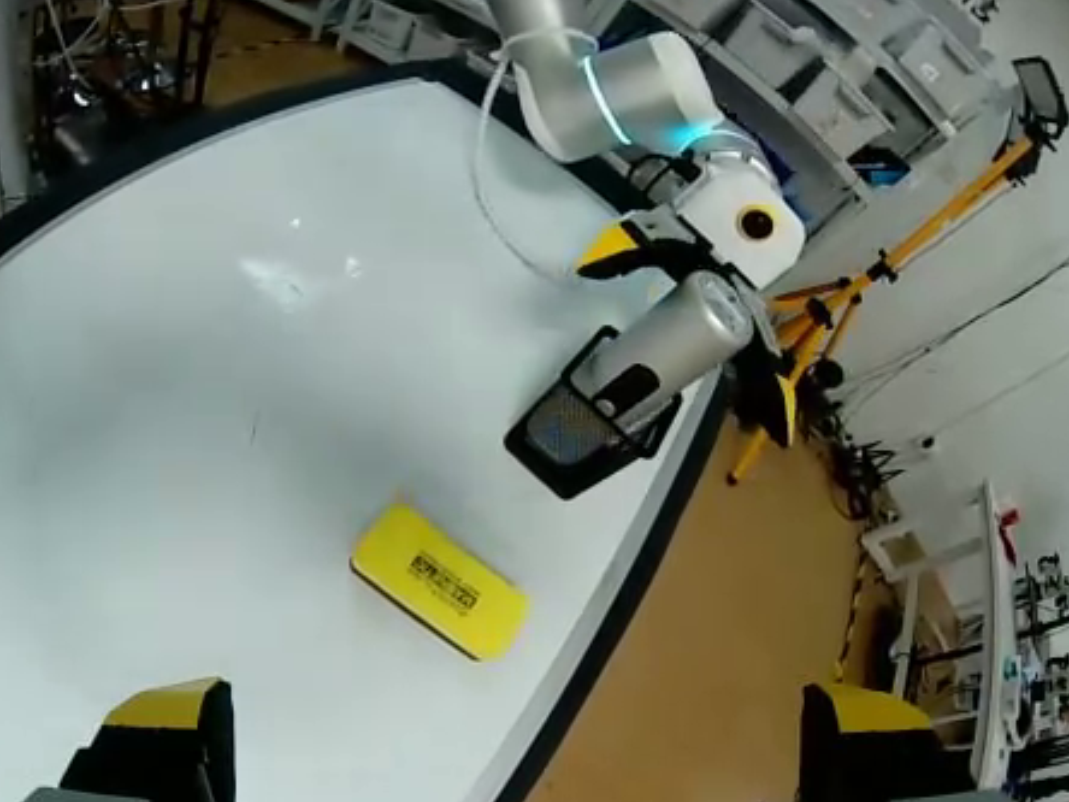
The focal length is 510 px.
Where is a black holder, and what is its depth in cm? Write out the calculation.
Pixel: (567, 441)
Endpoints: (555, 385), (637, 459)
Span in pixels = √((637 − 555)² + (459 − 385)²) = 110 px
Physical span ≈ 7.2 cm
Depth = focal length × physical span / span in pixels = 510 × 7.2 / 110 = 33.4 cm
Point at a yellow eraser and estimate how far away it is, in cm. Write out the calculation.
Pixel: (405, 557)
Endpoints: (370, 530), (514, 639)
Span in pixels = √((514 − 370)² + (639 − 530)²) = 181 px
Physical span ≈ 11.0 cm
Depth = focal length × physical span / span in pixels = 510 × 11.0 / 181 = 31.0 cm
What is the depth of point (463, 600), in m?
0.300
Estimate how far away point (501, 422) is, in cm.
39.5
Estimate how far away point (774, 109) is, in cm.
146.9
